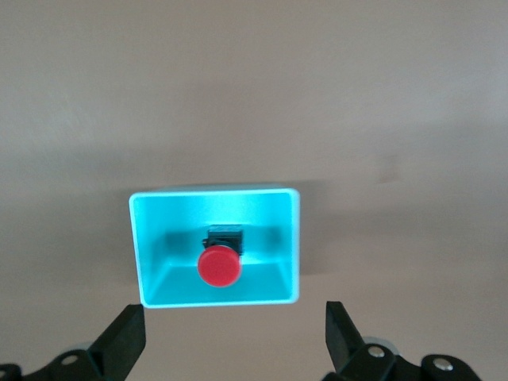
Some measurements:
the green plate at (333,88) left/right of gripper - not in frame
